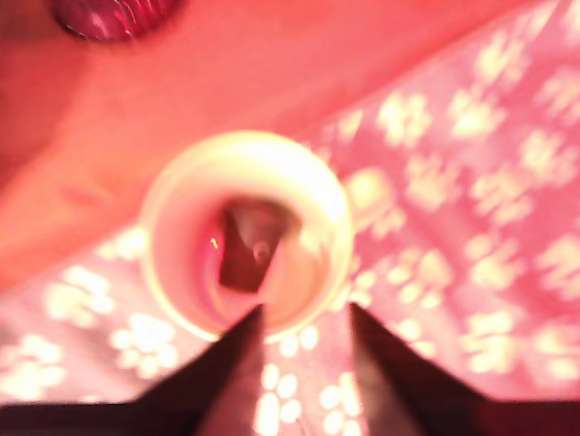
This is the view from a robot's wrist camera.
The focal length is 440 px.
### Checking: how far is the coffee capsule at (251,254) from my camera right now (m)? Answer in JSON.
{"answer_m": 0.271}

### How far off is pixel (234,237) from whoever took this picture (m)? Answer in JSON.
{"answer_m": 0.269}

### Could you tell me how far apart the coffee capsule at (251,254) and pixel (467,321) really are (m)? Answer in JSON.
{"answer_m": 0.143}

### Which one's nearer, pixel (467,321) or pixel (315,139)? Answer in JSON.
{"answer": "pixel (467,321)"}

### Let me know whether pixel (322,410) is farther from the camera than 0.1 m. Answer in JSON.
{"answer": true}

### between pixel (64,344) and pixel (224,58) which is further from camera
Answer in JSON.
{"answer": "pixel (224,58)"}

